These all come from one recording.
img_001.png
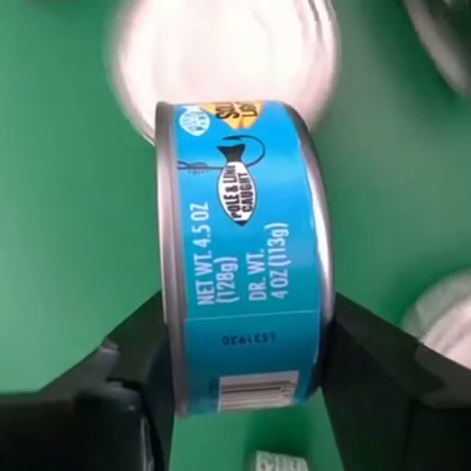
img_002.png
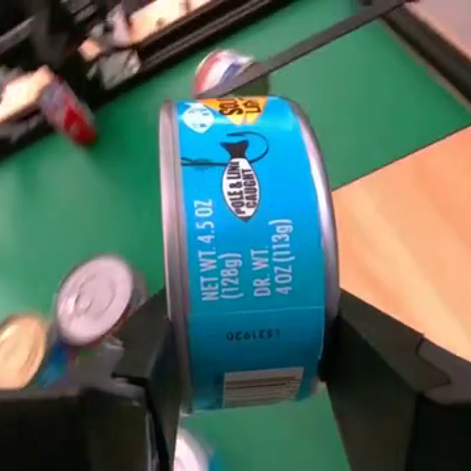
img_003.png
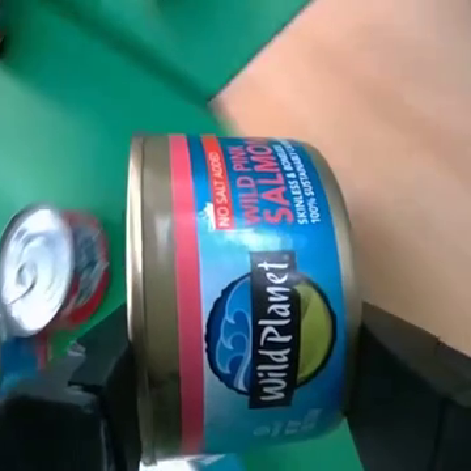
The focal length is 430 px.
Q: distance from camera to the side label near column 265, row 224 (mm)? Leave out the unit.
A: 86
